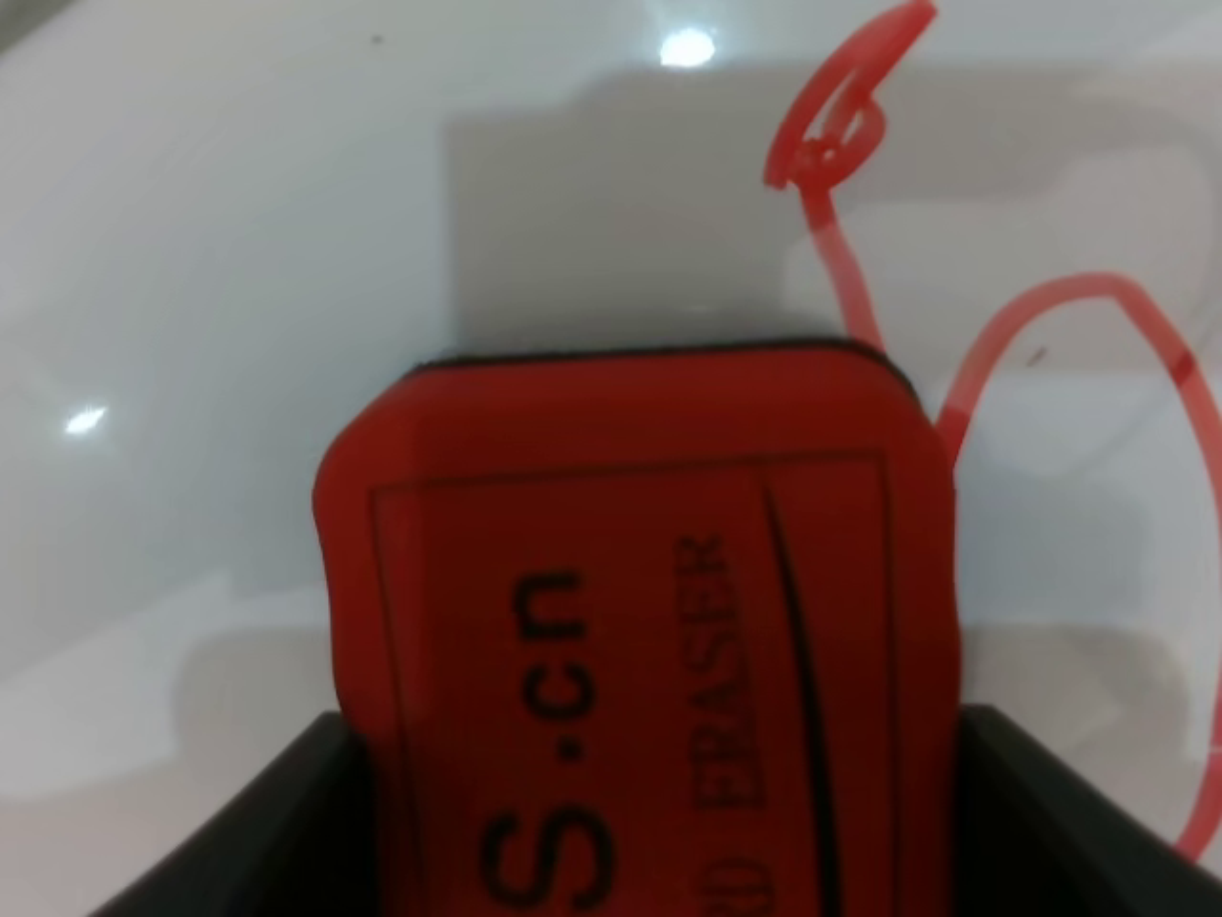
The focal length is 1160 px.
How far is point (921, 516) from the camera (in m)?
0.099
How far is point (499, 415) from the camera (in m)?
0.099
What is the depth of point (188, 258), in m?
0.108
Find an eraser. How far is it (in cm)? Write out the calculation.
Pixel: (631, 633)
Edges: (333, 628), (959, 628)
Apparent size = 959 − 333 = 626 px
Actual size ≈ 5.4 cm
Distance from the camera = focal length × actual size ÷ apparent size = 1160 × 5.4 ÷ 626 = 10.0 cm
